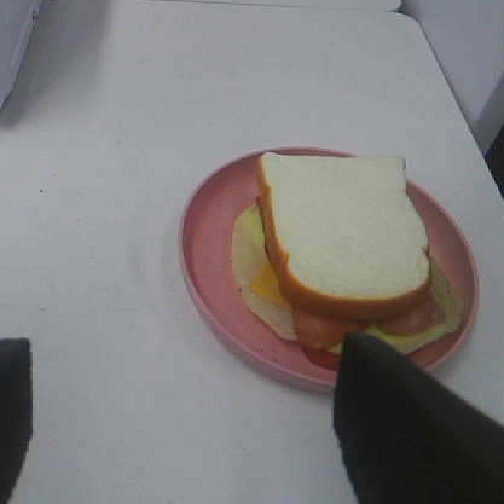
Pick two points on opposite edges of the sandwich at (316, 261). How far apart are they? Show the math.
Physical size ~ 13.0 cm
Opposite edges: (241, 291), (421, 220)
Apparent size = sqrt((421 - 241)**2 + (291 - 220)**2) = 193 px
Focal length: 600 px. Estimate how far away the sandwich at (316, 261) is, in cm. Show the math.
Depth = focal length * physical size / apparent size = 600 * 13.0 / 193 = 40.4 cm
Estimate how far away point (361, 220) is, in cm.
40.9
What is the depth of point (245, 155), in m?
0.481
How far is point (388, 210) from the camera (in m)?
0.416
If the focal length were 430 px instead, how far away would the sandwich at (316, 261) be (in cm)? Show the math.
Depth = focal length * physical size / apparent size = 430 * 13.0 / 193 = 29.0 cm
